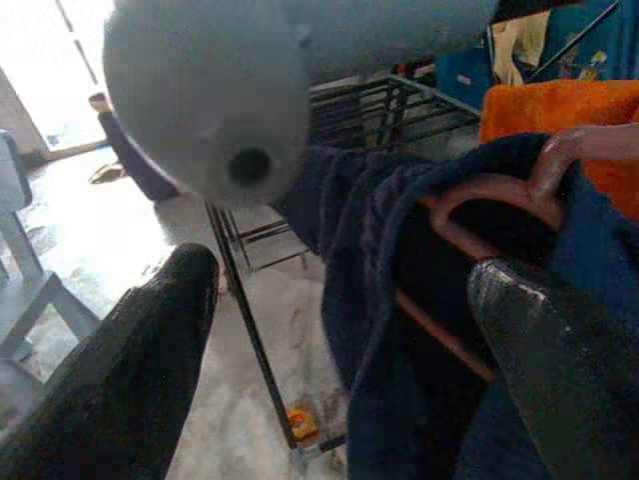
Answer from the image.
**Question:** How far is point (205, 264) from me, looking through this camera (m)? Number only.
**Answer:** 0.092

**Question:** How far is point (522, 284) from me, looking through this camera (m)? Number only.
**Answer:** 0.080

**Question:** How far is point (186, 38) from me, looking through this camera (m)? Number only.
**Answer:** 0.069

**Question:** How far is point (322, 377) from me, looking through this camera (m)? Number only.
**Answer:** 0.911

